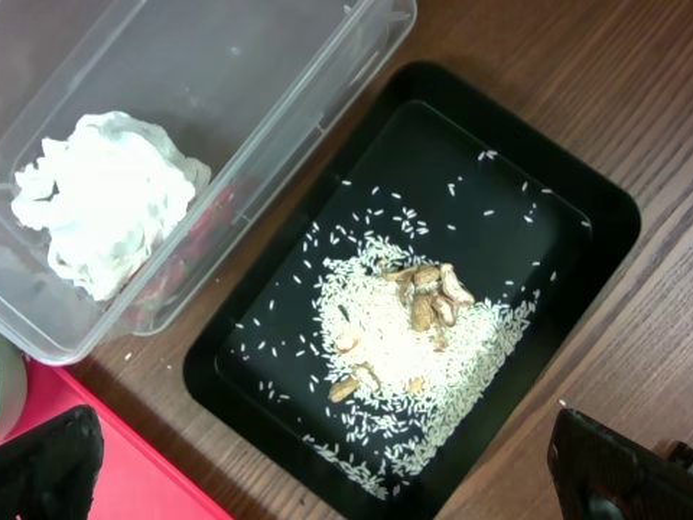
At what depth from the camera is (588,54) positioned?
34.5 centimetres

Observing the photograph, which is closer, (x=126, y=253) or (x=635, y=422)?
(x=126, y=253)

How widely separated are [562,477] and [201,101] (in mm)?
332

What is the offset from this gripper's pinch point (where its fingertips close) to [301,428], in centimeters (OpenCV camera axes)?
(-2.8, 8.4, 23.5)

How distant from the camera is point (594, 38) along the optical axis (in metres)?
0.34

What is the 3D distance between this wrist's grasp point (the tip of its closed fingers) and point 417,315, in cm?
23.3

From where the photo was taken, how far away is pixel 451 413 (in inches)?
12.92

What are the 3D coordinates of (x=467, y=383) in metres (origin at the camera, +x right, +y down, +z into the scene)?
(0.083, 0.086, 0.329)

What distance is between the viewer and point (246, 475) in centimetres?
33.1

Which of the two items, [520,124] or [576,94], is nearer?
[520,124]

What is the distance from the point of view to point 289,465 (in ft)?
1.01

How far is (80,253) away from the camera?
306mm

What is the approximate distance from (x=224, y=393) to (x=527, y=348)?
0.21 metres

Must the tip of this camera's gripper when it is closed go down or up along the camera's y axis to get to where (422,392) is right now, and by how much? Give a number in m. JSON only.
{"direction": "down", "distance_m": 0.057}

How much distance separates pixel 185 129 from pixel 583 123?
290mm

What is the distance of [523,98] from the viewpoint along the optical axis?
0.34 meters

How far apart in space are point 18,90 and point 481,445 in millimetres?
409

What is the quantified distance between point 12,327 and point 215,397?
13.0 cm

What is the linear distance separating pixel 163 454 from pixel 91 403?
6.3cm

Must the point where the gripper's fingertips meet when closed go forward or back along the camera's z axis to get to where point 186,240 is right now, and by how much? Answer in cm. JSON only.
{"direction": "forward", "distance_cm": 16.0}

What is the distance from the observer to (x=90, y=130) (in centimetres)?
30.7

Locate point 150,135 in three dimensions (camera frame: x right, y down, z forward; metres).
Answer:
(-0.136, -0.087, 0.318)

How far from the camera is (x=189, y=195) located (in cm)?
30.3

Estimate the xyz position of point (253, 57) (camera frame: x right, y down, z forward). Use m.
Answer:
(-0.069, -0.151, 0.344)

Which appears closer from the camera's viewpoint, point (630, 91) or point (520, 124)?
point (520, 124)
